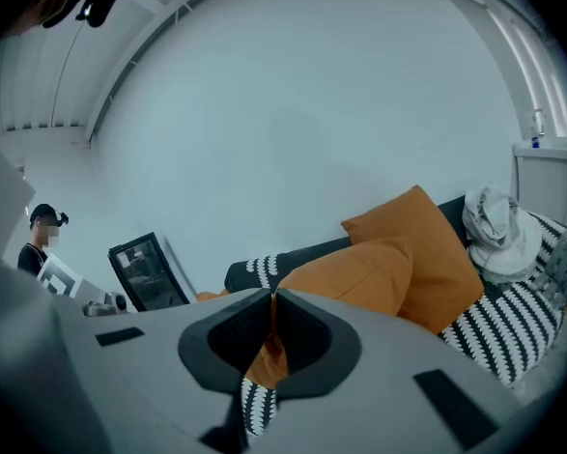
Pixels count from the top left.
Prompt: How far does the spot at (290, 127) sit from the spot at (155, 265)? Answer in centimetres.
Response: 125.3 centimeters

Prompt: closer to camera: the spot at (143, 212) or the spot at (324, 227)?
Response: the spot at (324, 227)

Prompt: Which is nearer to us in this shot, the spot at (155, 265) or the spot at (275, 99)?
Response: the spot at (275, 99)

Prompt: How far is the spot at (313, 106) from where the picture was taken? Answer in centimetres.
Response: 50.3 centimeters

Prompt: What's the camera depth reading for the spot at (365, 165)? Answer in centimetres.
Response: 54.4 centimeters

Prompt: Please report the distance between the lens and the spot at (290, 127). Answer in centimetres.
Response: 55.4 centimeters

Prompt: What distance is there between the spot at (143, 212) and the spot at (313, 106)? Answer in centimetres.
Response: 144.1 centimeters

